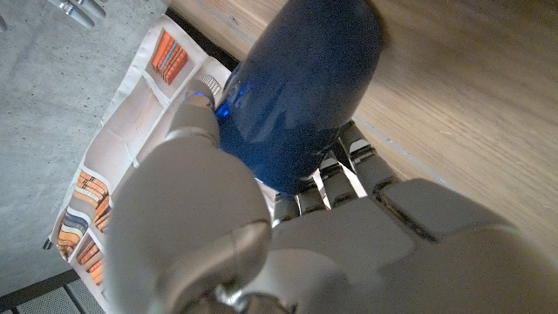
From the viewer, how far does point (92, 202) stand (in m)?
0.673

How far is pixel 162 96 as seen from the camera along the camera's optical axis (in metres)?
0.607

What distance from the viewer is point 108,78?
30.32 inches

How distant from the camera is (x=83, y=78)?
2.324 feet

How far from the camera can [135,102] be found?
64.1 centimetres

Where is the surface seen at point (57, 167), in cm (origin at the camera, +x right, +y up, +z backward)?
(-94.8, -0.4, -82.6)

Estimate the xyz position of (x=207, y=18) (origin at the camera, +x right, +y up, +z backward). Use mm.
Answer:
(-150, 281, -398)

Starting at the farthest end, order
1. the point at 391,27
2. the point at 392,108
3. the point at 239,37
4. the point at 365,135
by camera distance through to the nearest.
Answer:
the point at 239,37
the point at 365,135
the point at 392,108
the point at 391,27

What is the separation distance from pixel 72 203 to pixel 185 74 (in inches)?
22.39

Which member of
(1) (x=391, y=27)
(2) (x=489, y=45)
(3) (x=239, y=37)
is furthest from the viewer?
(3) (x=239, y=37)

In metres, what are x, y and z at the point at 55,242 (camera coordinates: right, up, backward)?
(-0.783, -0.241, -0.674)

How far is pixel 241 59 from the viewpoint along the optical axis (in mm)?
526

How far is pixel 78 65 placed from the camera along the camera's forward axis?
2.232 ft

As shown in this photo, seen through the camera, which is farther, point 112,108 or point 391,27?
point 112,108

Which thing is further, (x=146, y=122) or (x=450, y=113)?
(x=146, y=122)

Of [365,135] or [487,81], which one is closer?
[487,81]

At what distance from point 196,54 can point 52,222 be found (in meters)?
1.100

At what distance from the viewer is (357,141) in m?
0.117

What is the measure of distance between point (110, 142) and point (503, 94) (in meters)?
0.883

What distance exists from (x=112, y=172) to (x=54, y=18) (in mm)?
440

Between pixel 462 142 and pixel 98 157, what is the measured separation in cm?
90.8

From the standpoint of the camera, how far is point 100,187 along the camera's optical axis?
66.9 centimetres

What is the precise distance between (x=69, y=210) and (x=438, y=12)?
99.8 centimetres
